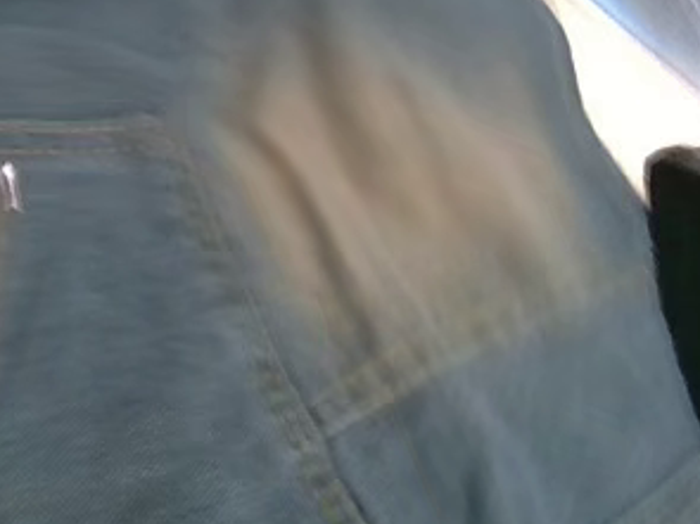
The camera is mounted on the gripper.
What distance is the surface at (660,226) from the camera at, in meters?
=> 0.104 meters
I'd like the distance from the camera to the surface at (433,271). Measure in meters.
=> 0.285 meters
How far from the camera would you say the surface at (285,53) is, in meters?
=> 0.294 meters
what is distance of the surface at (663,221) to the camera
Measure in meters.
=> 0.103 meters
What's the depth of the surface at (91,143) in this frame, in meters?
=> 0.214 meters
